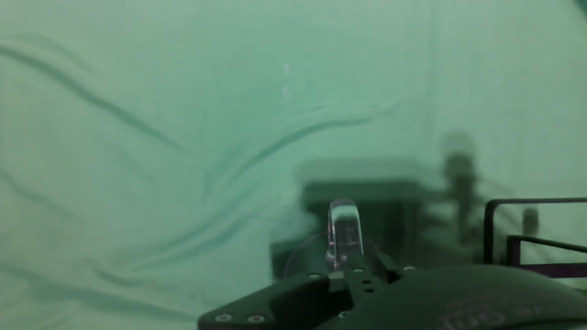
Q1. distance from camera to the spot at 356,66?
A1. Somewhere near 332 millimetres.

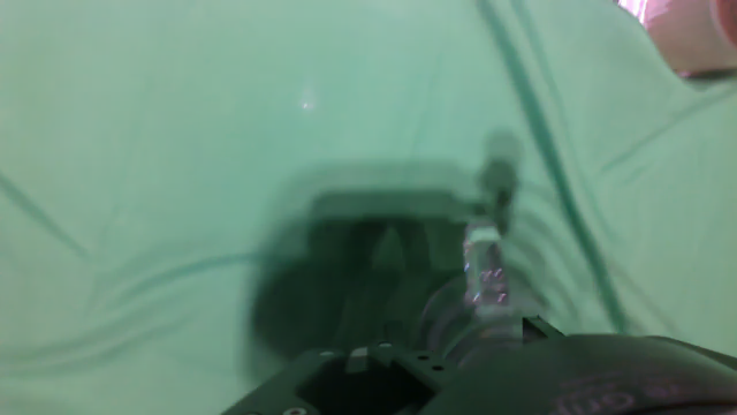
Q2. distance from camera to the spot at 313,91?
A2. Somewhere near 352 millimetres.

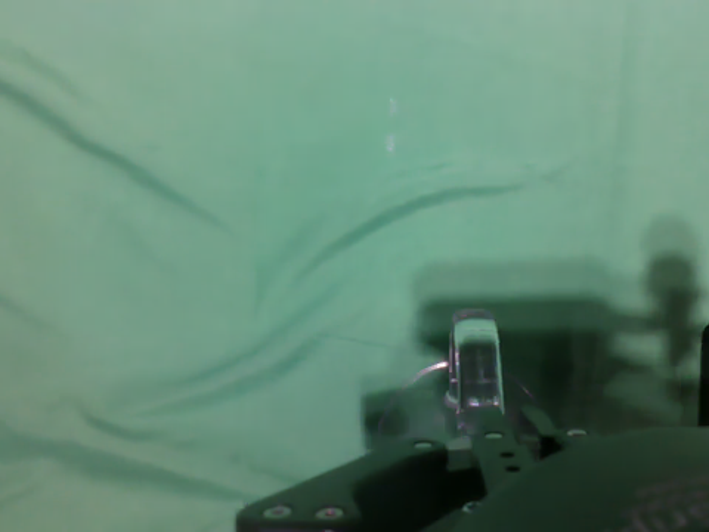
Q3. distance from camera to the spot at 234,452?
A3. Somewhere near 359 millimetres.

